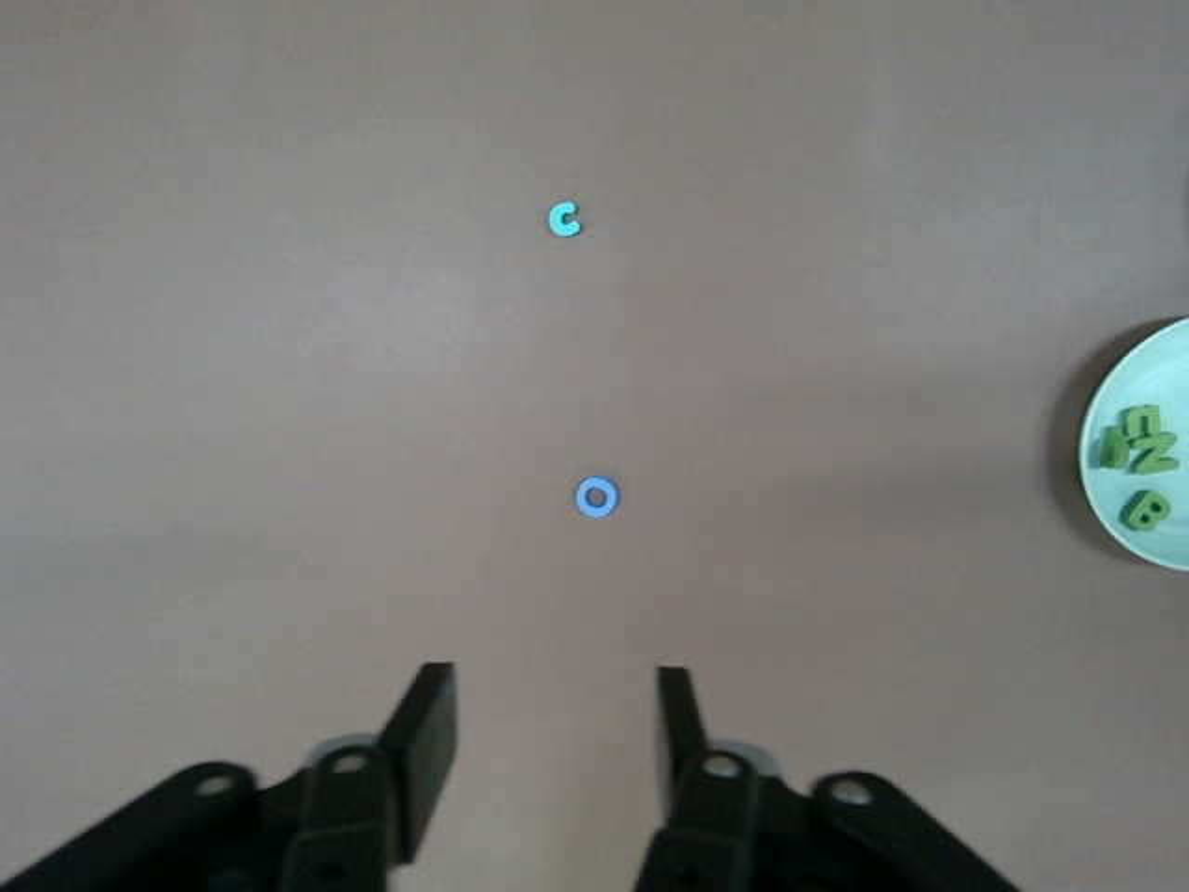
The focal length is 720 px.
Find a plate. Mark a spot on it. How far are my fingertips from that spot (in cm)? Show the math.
Where the fingertips would meet: pixel (555, 726), depth ≈ 16.4 cm
Plate: pixel (1149, 376), depth ≈ 54.4 cm
Forward = object depth - fingertip depth = 54.4 - 16.4 = 38.0 cm
Right of the fingertips ≈ 42.9 cm
Down from the fingertips ≈ -12.2 cm
Total distance = sqrt(forward^2 + right^2 + down^2) = sqrt(38.0^2 + 42.9^2 + (-12.2)^2) = 58.6 cm
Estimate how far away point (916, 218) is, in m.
0.542
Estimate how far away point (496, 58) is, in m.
0.543
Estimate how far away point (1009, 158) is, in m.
0.531
